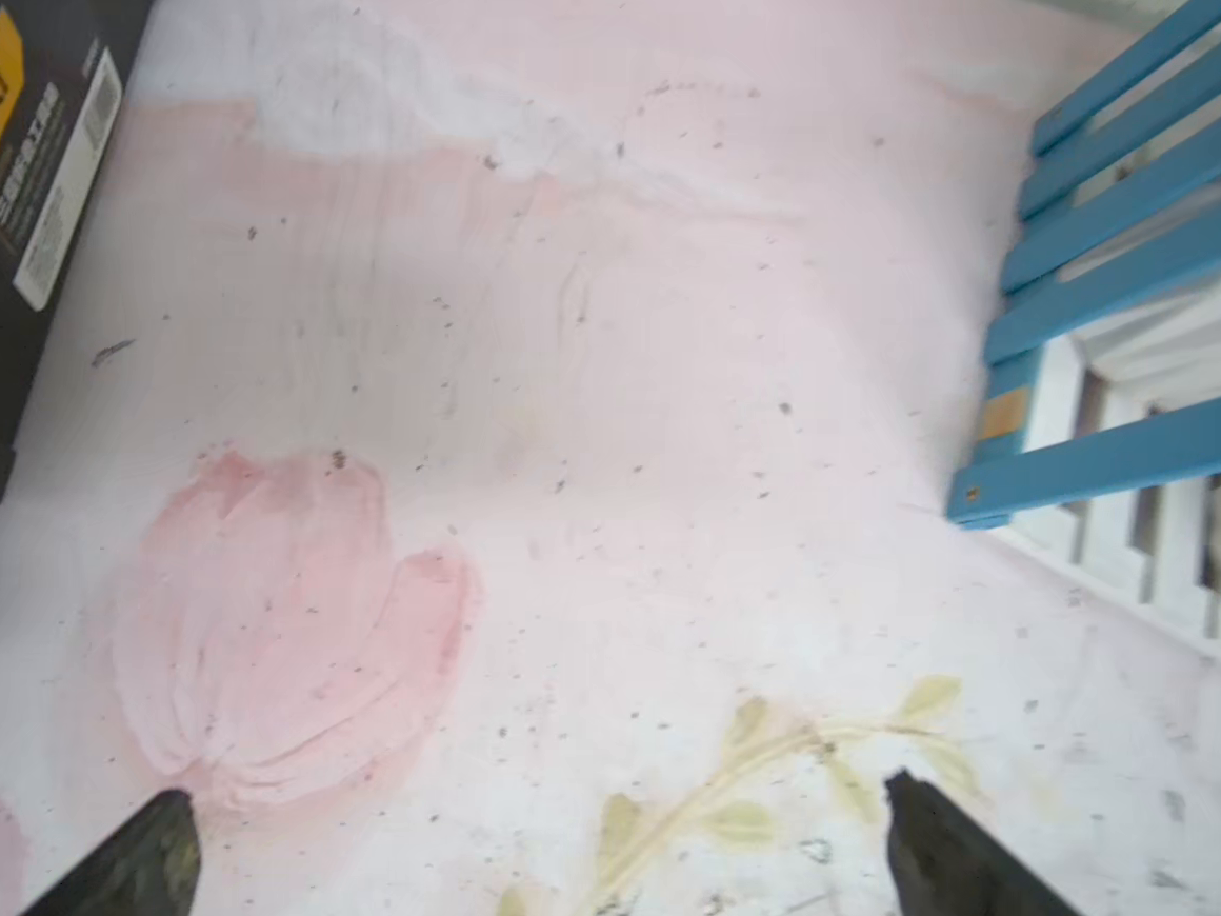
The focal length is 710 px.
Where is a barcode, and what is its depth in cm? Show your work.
Location: (99, 113)
Opposite edges: (89, 141), (114, 69)
Size in pixels = √((114 - 89)² + (141 - 69)²) = 76 px
True size ≈ 2.6 cm
Distance = focal length × true size / size in pixels = 710 × 2.6 / 76 = 24.3 cm
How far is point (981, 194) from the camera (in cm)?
33.4
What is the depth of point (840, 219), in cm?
31.3
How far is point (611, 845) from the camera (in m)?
0.23
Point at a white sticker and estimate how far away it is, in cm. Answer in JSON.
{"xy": [49, 240], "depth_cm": 21.8}
